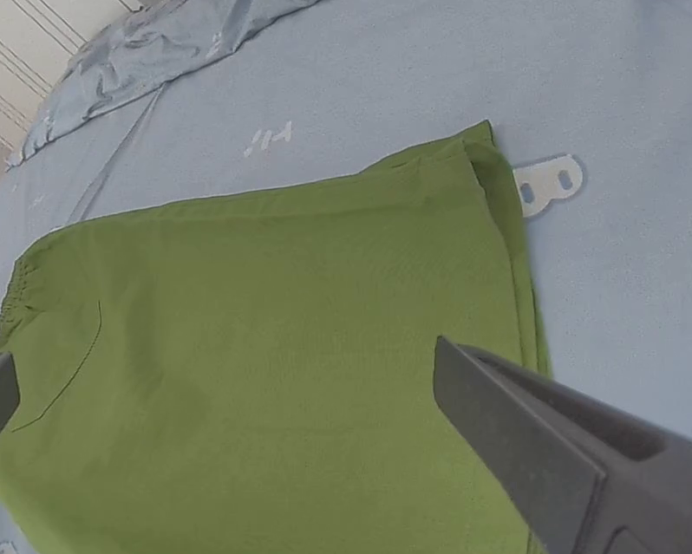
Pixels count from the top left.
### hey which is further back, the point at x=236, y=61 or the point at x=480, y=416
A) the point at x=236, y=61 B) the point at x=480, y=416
A) the point at x=236, y=61

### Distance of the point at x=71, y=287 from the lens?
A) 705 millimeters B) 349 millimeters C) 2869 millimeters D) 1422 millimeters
B) 349 millimeters

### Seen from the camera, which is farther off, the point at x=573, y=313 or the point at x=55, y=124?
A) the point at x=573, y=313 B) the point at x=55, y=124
B) the point at x=55, y=124

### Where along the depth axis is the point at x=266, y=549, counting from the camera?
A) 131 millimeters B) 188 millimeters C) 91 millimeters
B) 188 millimeters

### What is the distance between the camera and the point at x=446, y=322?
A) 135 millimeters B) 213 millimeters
B) 213 millimeters

